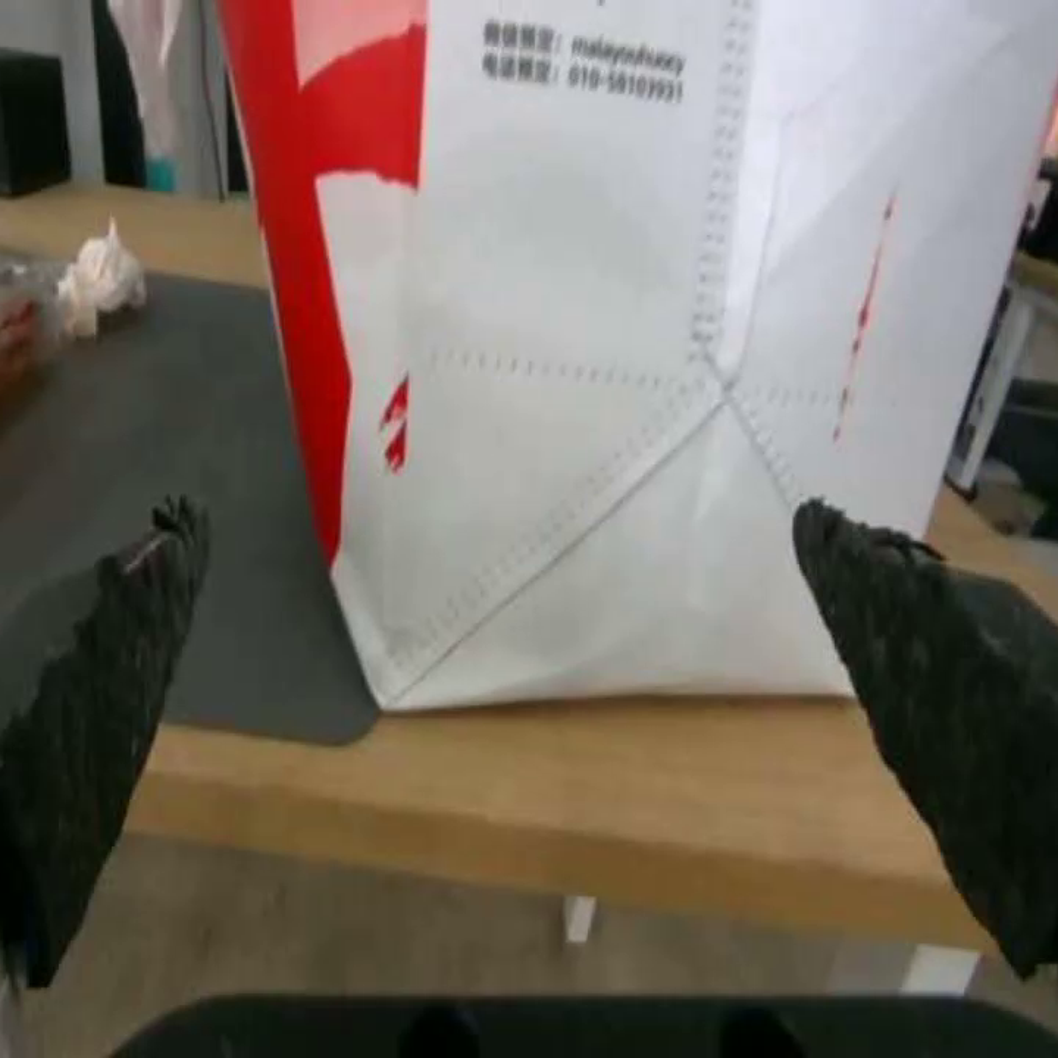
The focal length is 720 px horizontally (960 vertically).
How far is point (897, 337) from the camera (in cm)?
22.7
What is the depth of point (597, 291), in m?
0.213
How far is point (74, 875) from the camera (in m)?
0.085
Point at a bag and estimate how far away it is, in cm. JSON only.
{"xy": [625, 366], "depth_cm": 21.9}
